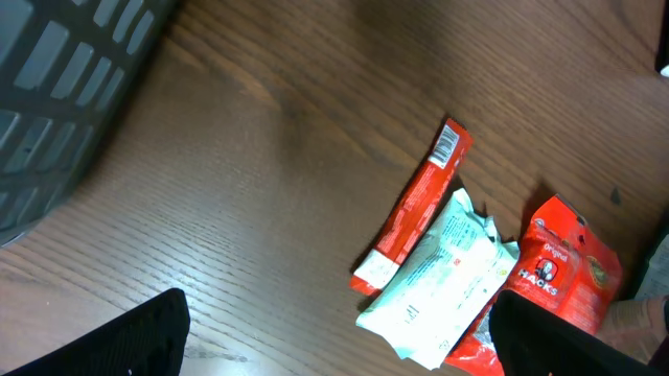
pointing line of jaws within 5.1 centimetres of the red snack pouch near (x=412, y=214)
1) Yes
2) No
2) No
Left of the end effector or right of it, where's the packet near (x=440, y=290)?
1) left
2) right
2) right
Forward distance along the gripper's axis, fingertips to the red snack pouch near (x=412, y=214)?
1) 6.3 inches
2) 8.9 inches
1) 6.3 inches
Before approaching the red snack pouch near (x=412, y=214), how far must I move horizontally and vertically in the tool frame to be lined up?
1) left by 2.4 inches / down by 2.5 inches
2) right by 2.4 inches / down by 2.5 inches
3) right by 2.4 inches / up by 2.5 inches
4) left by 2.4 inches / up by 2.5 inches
2) right by 2.4 inches / down by 2.5 inches
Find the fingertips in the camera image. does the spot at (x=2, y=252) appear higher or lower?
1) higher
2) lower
1) higher
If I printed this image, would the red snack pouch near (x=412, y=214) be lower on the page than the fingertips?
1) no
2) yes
1) no
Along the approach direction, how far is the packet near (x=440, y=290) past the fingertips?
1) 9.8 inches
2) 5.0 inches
2) 5.0 inches
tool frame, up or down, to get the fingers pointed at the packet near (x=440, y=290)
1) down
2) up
1) down
